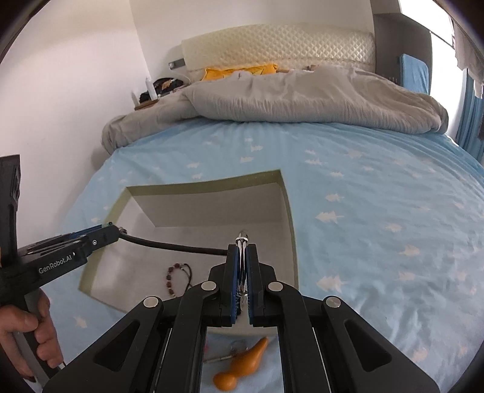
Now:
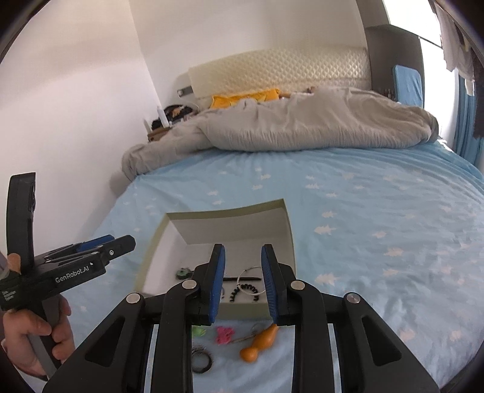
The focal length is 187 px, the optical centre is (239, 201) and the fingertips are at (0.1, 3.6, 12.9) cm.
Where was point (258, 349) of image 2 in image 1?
[237, 376]
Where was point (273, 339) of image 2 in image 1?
[258, 362]
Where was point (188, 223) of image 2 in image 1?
[153, 199]
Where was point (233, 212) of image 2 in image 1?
[212, 185]
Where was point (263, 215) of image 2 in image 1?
[252, 192]
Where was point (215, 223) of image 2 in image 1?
[187, 199]
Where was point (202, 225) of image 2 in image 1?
[173, 203]
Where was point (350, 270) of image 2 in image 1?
[361, 271]
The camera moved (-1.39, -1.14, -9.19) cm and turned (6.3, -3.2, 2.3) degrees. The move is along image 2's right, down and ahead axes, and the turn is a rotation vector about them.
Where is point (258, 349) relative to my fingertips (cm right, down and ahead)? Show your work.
Match in image 1: (237, 376)
Lens distortion: too large to triangulate
Depth by eye ≈ 20.8 cm
Right of the camera ≈ 2.7 cm
Down from the camera ≈ 21.7 cm
Offset = (right, down, depth) − fingertips = (2.7, 21.7, 20.8) − (0.1, 3.6, 12.9) = (2.6, 18.1, 7.9) cm
Would the fingertips close on that exact spot? no
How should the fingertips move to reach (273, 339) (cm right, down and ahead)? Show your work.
Match in image 1: (258, 362)
Lens distortion: too large to triangulate
Depth by eye ≈ 21.9 cm
Right of the camera ≈ 5.1 cm
Down from the camera ≈ 20.5 cm
Offset = (right, down, depth) − fingertips = (5.1, 20.5, 21.9) − (0.1, 3.6, 12.9) = (5.0, 16.9, 9.0) cm
Would the fingertips close on that exact spot? no
